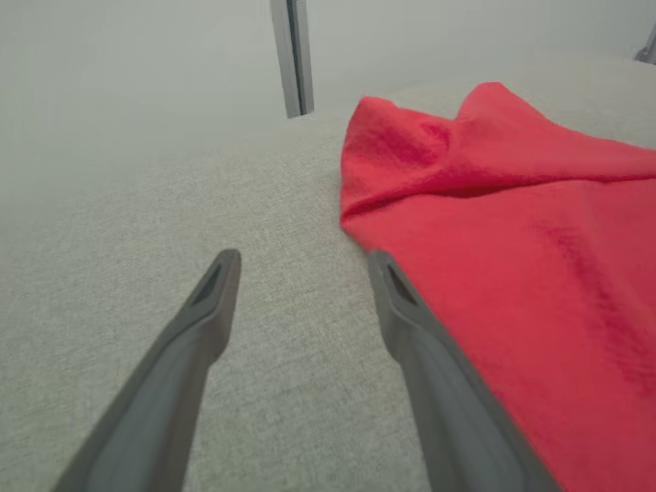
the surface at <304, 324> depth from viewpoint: 18cm
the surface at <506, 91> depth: 29cm
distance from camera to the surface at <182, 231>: 24cm
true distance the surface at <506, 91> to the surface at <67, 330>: 37cm
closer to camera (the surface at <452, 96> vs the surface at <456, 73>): the surface at <452, 96>
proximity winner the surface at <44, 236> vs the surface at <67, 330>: the surface at <67, 330>
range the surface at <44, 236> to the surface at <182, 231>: 12cm
